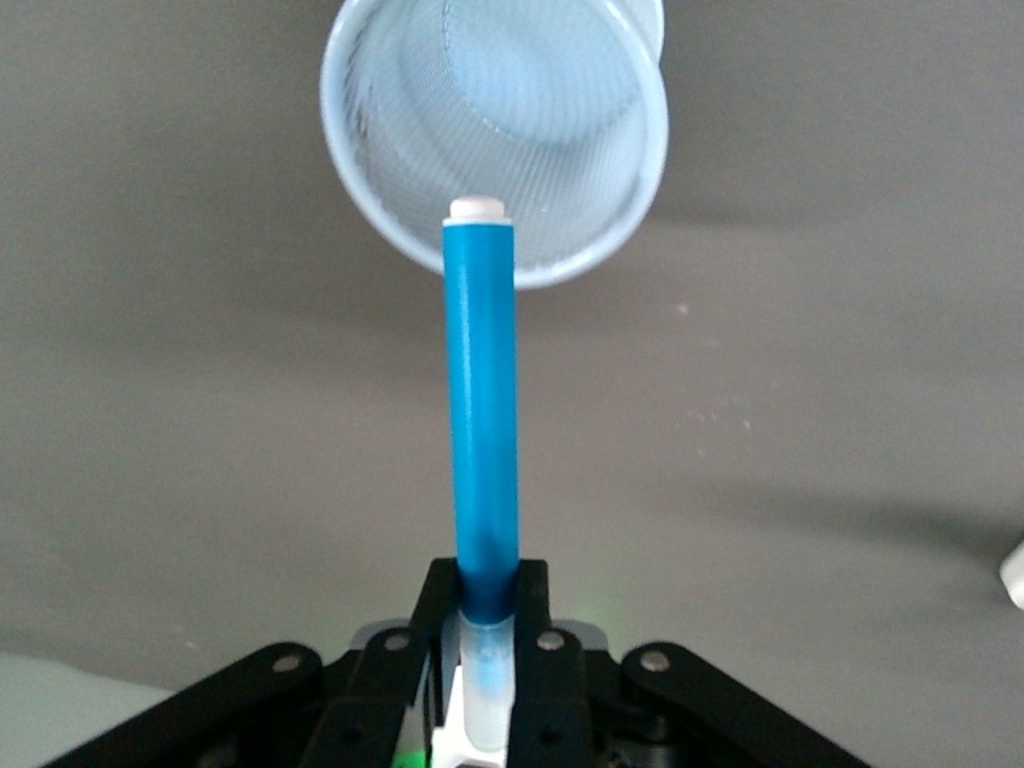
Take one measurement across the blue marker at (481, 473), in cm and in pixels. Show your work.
Real size: about 1.4 cm
Edge pixels: (455, 474), (516, 472)
Size in the image = sqrt((516 - 455)^2 + (474 - 472)^2) = 61 px
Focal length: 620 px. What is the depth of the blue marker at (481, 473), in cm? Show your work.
Depth = focal length * real size / size in the image = 620 * 1.4 / 61 = 14.2 cm
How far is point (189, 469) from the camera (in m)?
0.471
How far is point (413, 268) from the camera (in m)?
0.312
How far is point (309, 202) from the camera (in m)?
0.297
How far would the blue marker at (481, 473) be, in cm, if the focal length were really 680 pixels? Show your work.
Depth = focal length * real size / size in the image = 680 * 1.4 / 61 = 15.6 cm
